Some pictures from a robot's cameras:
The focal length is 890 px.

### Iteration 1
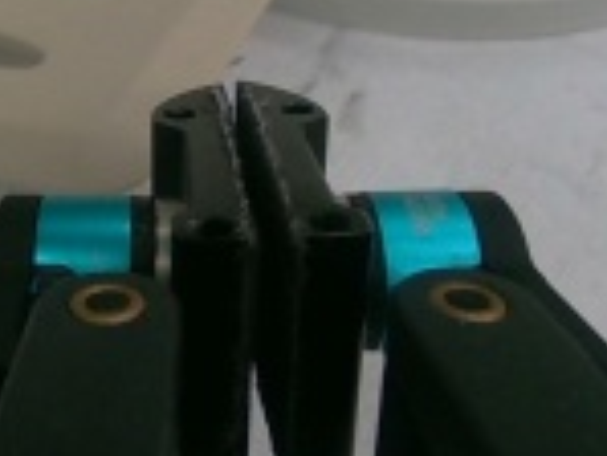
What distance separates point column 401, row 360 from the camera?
Around 7.3 centimetres
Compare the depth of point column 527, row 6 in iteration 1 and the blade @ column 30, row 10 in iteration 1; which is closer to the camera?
The blade @ column 30, row 10 in iteration 1

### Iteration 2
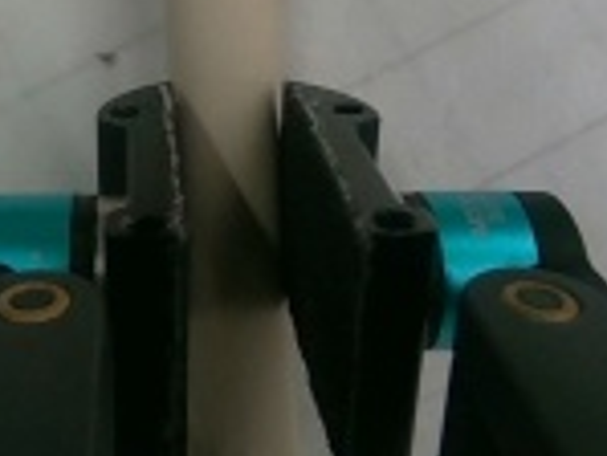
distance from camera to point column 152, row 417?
Around 7.4 centimetres
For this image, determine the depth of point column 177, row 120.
Around 9.6 centimetres
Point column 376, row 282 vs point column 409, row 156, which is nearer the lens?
Point column 376, row 282

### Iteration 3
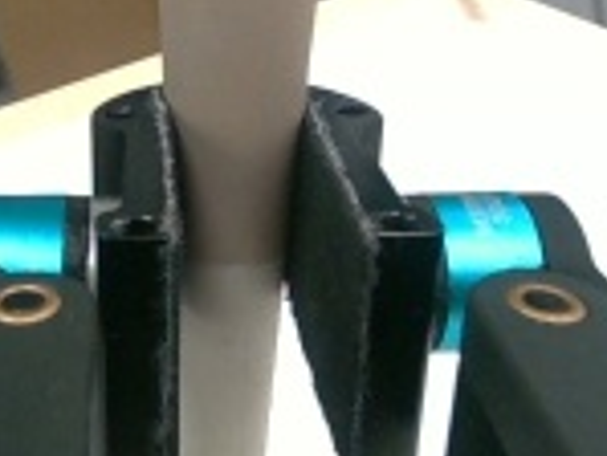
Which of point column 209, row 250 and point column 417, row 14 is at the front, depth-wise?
Point column 209, row 250
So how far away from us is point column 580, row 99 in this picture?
Around 56.6 centimetres
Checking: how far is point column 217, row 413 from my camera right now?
Around 13.7 centimetres
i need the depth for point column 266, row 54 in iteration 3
Around 8.9 centimetres
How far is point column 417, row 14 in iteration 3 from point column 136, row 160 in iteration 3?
Around 63.5 centimetres
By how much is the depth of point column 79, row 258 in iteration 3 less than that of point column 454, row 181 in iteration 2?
3.9 centimetres
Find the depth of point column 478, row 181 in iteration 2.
Around 12.1 centimetres
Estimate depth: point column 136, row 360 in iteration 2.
Around 7.2 centimetres
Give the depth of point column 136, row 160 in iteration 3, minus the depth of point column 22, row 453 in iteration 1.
3.3 centimetres
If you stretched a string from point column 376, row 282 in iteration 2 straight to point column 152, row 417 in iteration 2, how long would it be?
Around 2.1 centimetres
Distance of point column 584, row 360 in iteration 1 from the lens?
Around 6.9 centimetres
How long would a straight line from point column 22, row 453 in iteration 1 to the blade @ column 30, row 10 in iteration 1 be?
Around 12.0 centimetres
